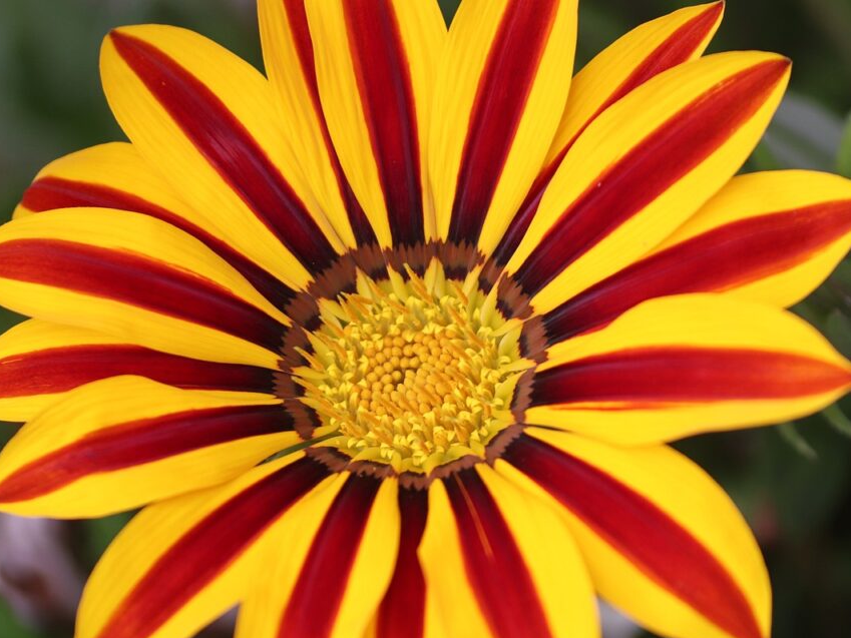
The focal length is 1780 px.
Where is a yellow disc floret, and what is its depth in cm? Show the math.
Location: (411, 371)
Endpoints: (296, 379), (528, 365)
Apparent span = √((528 - 296)² + (379 - 365)²) = 232 px
True span ≈ 2.3 cm
Distance from the camera = focal length × true span / apparent span = 1780 × 2.3 / 232 = 17.6 cm
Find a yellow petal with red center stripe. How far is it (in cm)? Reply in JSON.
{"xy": [737, 247], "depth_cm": 14.8}
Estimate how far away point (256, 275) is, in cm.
17.4
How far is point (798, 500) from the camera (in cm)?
20.0
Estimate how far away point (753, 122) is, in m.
0.148
